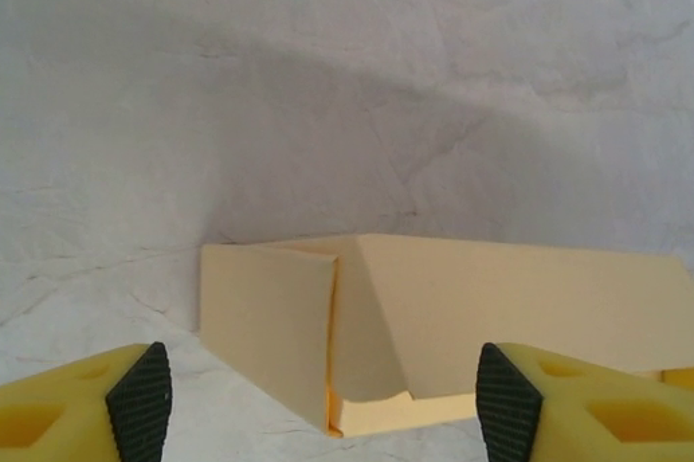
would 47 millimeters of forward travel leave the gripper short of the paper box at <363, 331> No.
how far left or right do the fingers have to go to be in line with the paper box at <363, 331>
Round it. Roughly 1 centimeter to the right.
